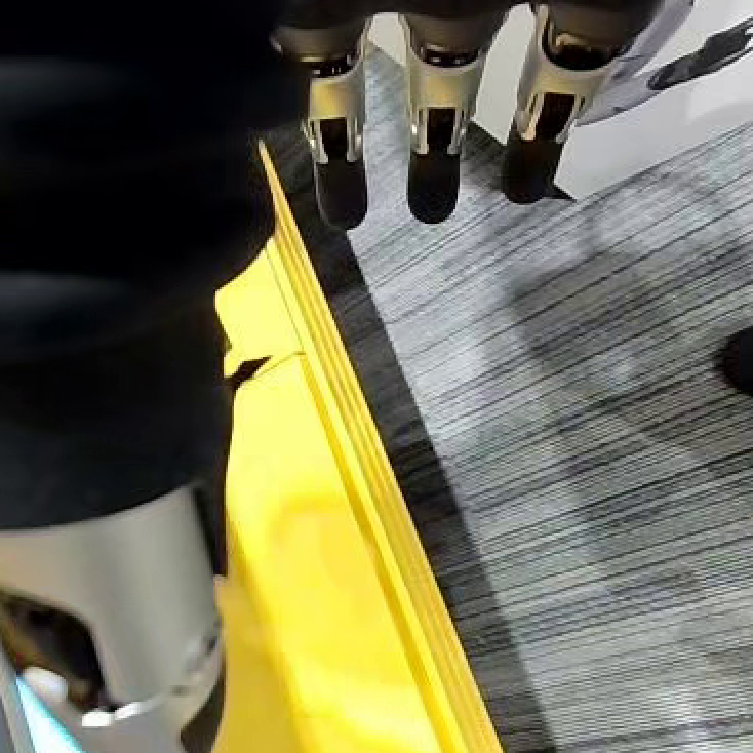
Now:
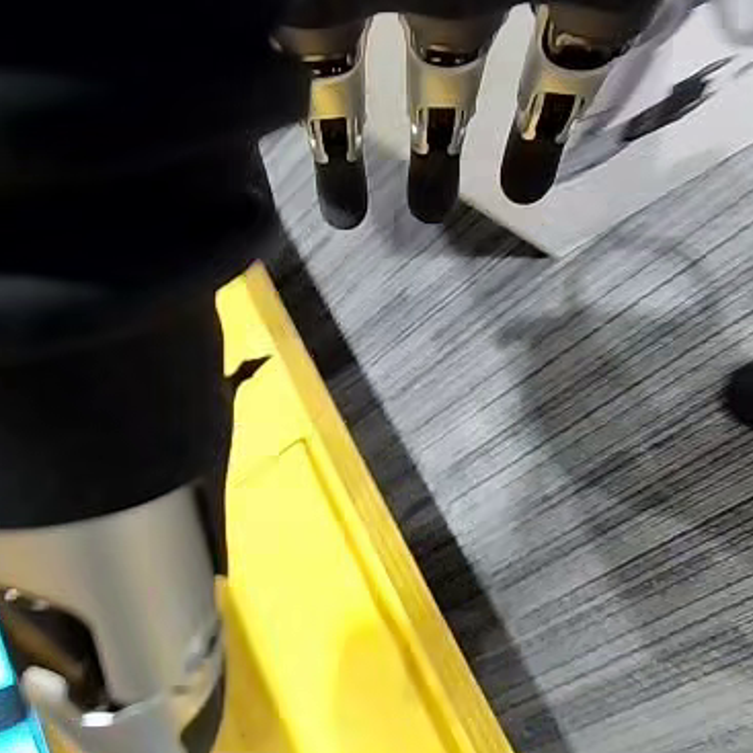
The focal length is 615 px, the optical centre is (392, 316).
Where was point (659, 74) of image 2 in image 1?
[697, 24]
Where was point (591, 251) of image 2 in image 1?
[611, 197]
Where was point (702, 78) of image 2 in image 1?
[744, 31]
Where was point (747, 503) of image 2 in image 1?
[722, 462]
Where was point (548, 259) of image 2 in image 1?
[567, 200]
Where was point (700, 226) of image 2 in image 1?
[726, 184]
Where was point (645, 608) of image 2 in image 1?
[608, 545]
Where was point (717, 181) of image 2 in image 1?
[748, 140]
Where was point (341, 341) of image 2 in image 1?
[351, 259]
